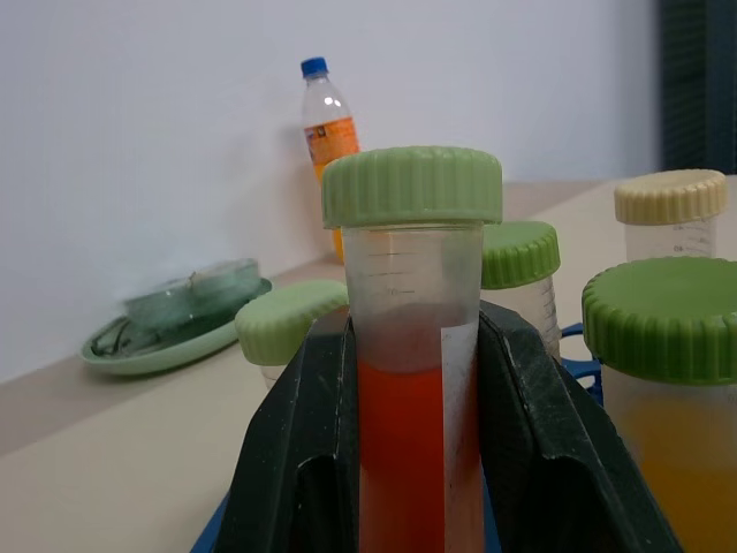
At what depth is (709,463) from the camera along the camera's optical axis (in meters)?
0.09

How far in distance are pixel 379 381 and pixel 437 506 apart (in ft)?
0.08

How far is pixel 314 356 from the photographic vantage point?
0.07 meters

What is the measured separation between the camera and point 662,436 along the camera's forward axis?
9.4cm

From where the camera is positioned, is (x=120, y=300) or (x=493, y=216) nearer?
(x=493, y=216)

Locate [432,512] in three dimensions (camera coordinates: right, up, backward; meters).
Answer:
(0.011, -0.041, -0.080)

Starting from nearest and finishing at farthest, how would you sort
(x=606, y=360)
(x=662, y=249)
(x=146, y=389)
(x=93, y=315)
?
(x=606, y=360) < (x=662, y=249) < (x=146, y=389) < (x=93, y=315)

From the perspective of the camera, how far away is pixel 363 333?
81 millimetres

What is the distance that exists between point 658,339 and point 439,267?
1.77 inches

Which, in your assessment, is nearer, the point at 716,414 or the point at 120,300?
the point at 716,414

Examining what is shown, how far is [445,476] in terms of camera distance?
7.8cm

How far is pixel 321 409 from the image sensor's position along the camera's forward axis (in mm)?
64

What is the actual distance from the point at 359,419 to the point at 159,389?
1.190 feet

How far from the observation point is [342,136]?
1.769 ft

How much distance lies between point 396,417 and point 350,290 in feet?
0.08

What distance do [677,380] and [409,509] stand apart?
5.5 centimetres

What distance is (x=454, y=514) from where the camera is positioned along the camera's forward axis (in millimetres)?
81

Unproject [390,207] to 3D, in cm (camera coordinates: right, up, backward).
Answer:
(0.3, 1.1, -7.2)

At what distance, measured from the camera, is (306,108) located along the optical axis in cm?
54.4

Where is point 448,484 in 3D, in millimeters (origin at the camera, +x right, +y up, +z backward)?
(14, -36, -79)

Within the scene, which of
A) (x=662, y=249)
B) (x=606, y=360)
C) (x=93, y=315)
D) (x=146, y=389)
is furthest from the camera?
(x=93, y=315)

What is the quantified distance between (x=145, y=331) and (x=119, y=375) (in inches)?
1.98

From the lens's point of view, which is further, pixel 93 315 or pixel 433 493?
pixel 93 315
